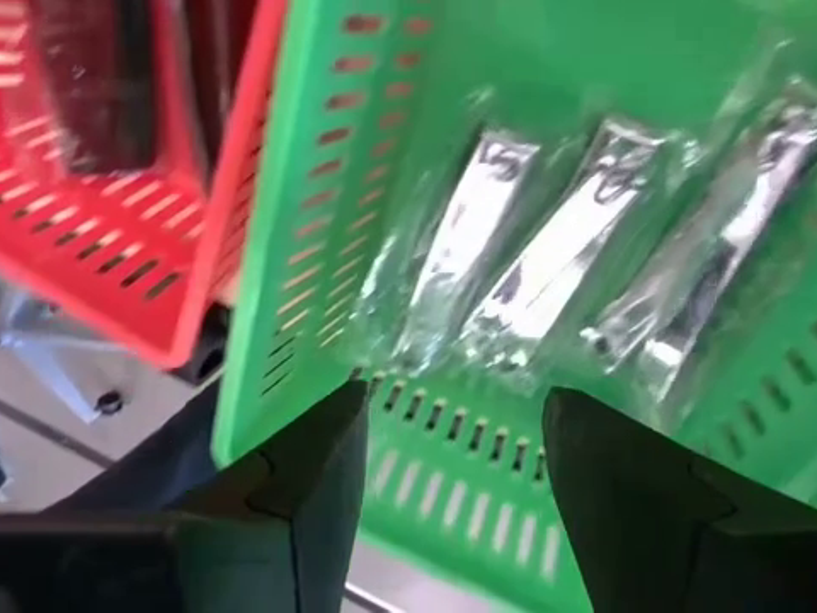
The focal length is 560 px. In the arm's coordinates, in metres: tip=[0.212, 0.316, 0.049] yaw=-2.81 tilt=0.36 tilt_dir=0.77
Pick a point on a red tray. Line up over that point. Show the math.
Red tray: pixel (21, 206)
Where the gripper would land: (504, 293)
Gap right in the picture ≈ -0.126 m
Gap up in the picture ≈ 0.022 m
Picture right, in the arm's axes = (cos(yaw), sin(yaw)) = (cos(-2.81), sin(-2.81)) = (-0.946, -0.326)
Picture up, in the arm's axes = (-sin(yaw), cos(yaw)) = (0.326, -0.946)
Move = gap right × picture right + gap up × picture up = -0.126 × (-0.946, -0.326) + 0.022 × (0.326, -0.946) = (0.126, 0.020) m
Target = tip + move = (0.212, 0.316) + (0.126, 0.020) = (0.338, 0.336) m
Distance to move = √(0.126² + 0.020²) = 0.128 m
Already lined up (within 0.02 m)? 0.128 ≥ 0.02, so no
